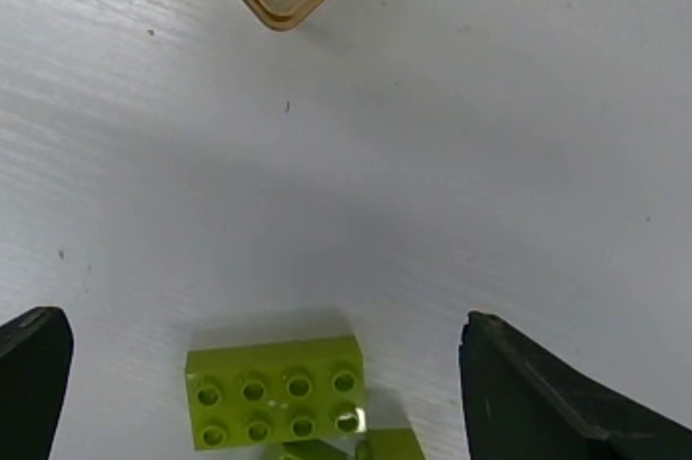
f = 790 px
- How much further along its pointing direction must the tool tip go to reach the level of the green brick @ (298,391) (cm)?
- ~5.4 cm
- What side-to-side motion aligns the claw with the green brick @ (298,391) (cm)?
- 1.1 cm to the right
